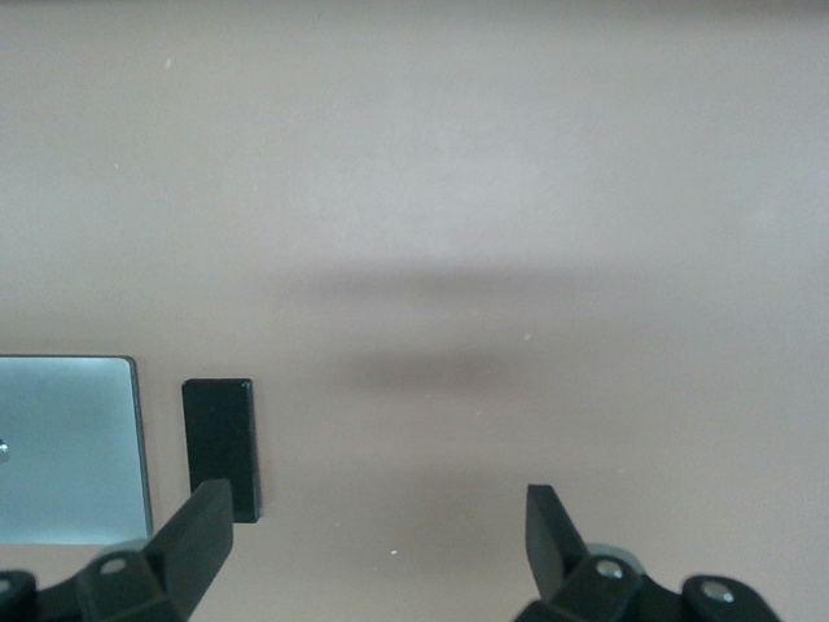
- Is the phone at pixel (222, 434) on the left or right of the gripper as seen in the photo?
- Left.
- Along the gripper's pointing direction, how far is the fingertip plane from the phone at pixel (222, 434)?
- Roughly 355 mm.
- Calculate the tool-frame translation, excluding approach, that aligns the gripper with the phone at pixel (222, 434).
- Left 192 mm, down 110 mm.
